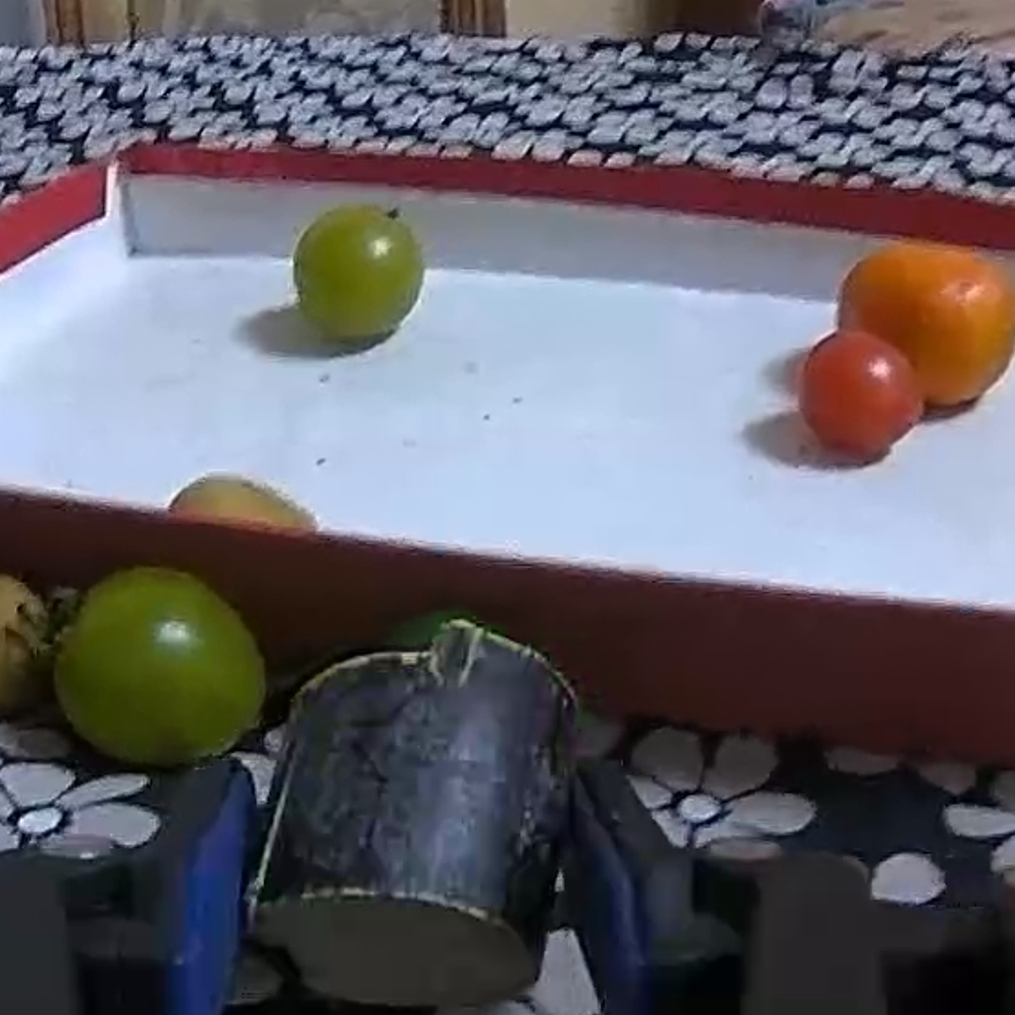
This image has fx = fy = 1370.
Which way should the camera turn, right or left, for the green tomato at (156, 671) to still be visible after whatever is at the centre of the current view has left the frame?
Left
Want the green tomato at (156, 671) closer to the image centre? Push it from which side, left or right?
Left
